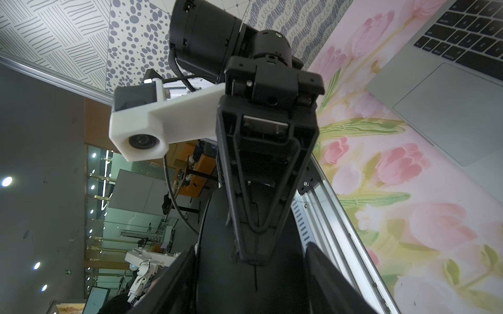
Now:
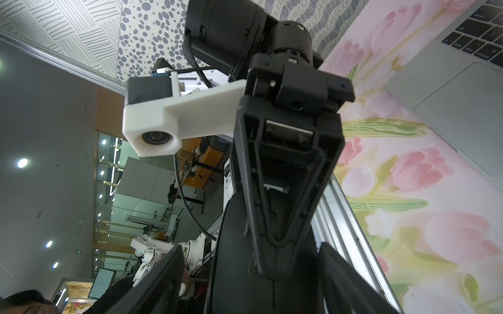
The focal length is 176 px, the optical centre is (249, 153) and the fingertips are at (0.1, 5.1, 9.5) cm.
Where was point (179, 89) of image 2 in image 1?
[164, 95]
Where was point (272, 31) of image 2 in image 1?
[252, 39]
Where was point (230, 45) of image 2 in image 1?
[212, 54]
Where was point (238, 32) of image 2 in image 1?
[219, 42]
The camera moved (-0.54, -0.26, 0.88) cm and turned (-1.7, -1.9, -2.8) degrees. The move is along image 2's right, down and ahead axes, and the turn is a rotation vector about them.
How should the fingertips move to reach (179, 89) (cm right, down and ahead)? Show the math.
Same point in image 1: (164, 95)
Lens distortion: small
Corrected for the turn = (164, 95) rotated by (1.7, 1.9, 2.8) degrees = (173, 86)
Disparity in x = 173 - 179 = -6 px, too small to triangulate
Depth by eye ~ 12.4 cm
Right of the camera ~ -4.9 cm
Down from the camera ~ -4.2 cm
Offset = (right, down, depth) - fingertips = (-4.9, -4.2, 12.4) - (0.1, 5.1, 9.5) = (-5.0, -9.3, 2.9) cm
Would closing now pinch that exact spot? no
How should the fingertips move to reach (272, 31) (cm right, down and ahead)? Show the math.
Same point in image 1: (252, 39)
Lens distortion: small
Corrected for the turn = (252, 39) rotated by (1.7, 1.9, 2.8) degrees = (264, 32)
Disparity in x = 264 - 272 = -8 px, too small to triangulate
Depth by eye ~ 17.6 cm
Right of the camera ~ 2.3 cm
Down from the camera ~ -11.4 cm
Offset = (right, down, depth) - fingertips = (2.3, -11.4, 17.6) - (0.1, 5.1, 9.5) = (2.2, -16.5, 8.1) cm
Would closing now pinch that exact spot? no
